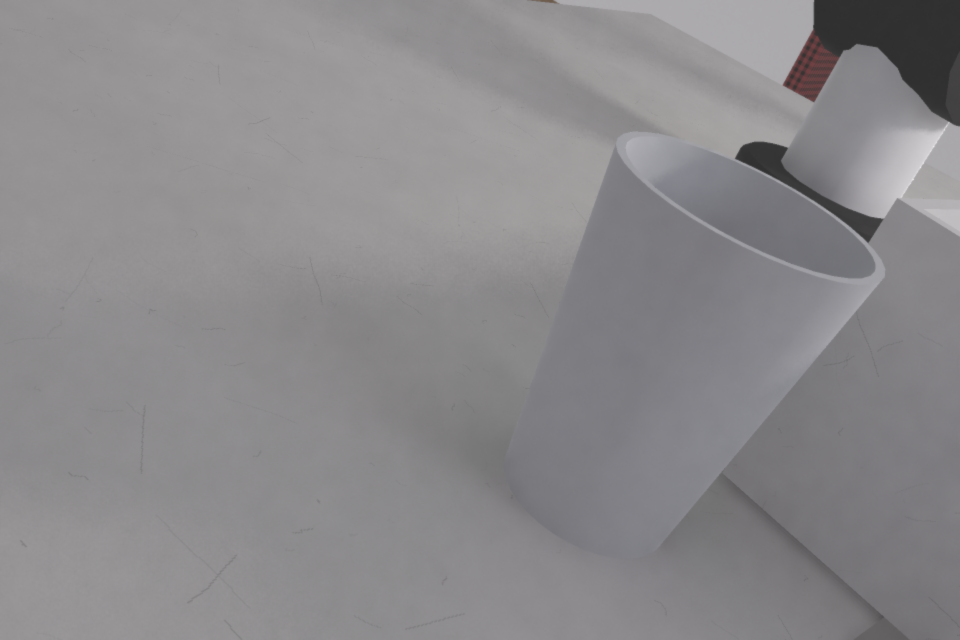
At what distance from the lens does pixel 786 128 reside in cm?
102.5

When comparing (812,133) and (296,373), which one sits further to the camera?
(812,133)

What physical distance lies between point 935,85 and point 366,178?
1.168 feet

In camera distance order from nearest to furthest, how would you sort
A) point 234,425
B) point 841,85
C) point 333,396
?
point 234,425 → point 333,396 → point 841,85

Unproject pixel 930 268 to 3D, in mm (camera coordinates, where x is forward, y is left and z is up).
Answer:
(337, -145, 17)

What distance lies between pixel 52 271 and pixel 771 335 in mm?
226

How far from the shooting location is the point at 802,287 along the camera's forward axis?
10.58 inches

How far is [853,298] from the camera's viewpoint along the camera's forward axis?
0.280 m

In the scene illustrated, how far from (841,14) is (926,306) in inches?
15.51

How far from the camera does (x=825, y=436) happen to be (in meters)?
0.366

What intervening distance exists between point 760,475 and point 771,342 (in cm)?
12.0

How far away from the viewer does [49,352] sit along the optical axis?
0.306m

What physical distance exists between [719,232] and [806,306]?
0.103 feet

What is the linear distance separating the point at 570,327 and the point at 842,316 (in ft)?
0.248

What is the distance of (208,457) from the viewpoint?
29.4 cm

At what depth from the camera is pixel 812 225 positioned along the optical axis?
330 mm

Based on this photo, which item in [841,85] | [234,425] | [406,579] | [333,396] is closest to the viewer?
[406,579]

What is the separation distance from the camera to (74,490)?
10.40 inches

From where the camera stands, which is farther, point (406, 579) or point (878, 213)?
point (878, 213)

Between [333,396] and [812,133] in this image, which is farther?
[812,133]

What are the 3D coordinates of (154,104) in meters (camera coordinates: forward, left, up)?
(0.485, 0.150, 0.100)

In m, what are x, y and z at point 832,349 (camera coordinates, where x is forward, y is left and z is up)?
(0.362, -0.122, -0.010)

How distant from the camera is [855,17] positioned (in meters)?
0.662
